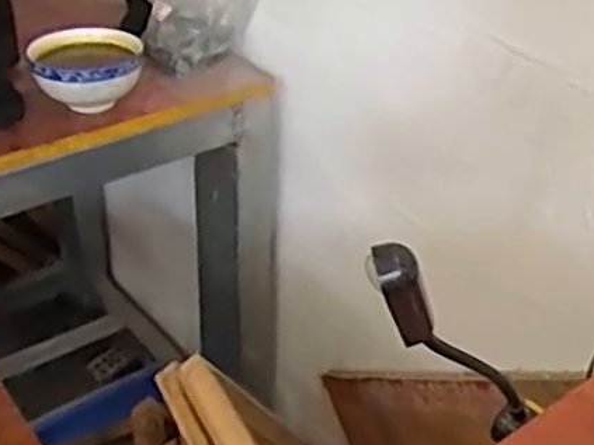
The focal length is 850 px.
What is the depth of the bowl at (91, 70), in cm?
85.4
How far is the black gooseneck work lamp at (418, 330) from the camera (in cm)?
45.4
